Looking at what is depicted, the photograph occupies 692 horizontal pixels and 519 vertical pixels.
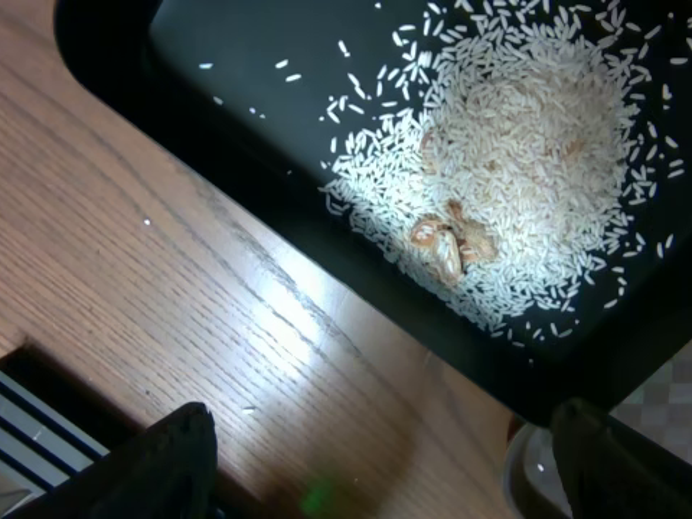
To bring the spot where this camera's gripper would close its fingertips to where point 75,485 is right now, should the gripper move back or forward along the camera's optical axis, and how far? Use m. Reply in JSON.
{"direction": "back", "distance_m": 0.032}

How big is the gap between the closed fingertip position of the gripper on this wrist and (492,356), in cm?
14.7

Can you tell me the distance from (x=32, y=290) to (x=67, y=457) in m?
0.097

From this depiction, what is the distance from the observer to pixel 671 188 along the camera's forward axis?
0.197 meters

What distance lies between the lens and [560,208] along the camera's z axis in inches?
8.07

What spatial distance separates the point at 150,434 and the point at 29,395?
243mm

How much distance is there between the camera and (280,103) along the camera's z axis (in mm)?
214

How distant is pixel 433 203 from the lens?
21.4 cm

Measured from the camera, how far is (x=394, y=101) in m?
0.205

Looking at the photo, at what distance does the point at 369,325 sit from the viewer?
0.243 m

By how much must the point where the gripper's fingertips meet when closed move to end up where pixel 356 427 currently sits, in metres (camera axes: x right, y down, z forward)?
(0.000, 0.061, 0.168)

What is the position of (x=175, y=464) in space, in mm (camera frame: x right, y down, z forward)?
(-29, 35, 81)

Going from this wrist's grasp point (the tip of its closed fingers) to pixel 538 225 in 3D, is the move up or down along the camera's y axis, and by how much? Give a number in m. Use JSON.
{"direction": "up", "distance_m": 0.049}

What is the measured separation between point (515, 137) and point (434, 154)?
0.036m

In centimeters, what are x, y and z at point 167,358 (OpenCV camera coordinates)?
(-9.9, 5.5, 26.8)

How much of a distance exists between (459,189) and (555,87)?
0.192ft

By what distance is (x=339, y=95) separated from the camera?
0.209 metres

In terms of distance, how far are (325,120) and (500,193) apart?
86mm

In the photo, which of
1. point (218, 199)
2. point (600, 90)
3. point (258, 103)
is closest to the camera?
point (600, 90)

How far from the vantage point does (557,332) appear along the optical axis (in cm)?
22.5

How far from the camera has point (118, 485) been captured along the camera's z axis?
66mm

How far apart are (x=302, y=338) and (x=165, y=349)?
79 millimetres

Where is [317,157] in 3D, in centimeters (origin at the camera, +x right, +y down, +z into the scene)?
(-1.3, -4.7, 21.8)

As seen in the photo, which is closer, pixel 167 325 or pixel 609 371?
pixel 609 371

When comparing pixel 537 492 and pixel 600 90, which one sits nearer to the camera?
pixel 600 90

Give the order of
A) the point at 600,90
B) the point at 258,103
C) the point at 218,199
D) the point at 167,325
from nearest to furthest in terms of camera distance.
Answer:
the point at 600,90, the point at 258,103, the point at 218,199, the point at 167,325

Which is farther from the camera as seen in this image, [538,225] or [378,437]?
[378,437]
